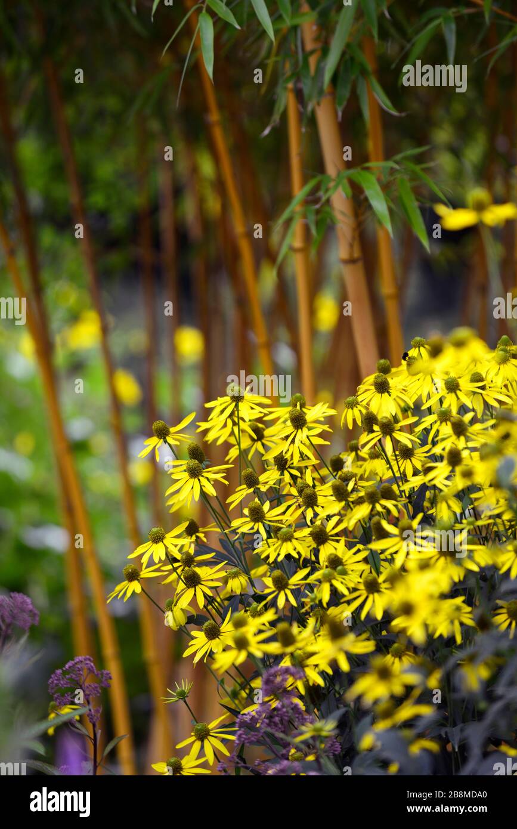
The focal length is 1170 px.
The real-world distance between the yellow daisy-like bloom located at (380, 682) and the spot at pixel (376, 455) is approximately 0.38 metres.
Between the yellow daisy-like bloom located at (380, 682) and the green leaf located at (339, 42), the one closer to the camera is the yellow daisy-like bloom.
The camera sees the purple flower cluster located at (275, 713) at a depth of 1.40 metres.
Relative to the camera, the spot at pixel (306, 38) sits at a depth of 1.95 metres.
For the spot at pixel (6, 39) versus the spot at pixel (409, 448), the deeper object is the spot at pixel (6, 39).
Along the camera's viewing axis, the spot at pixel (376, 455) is 1.55 metres out.
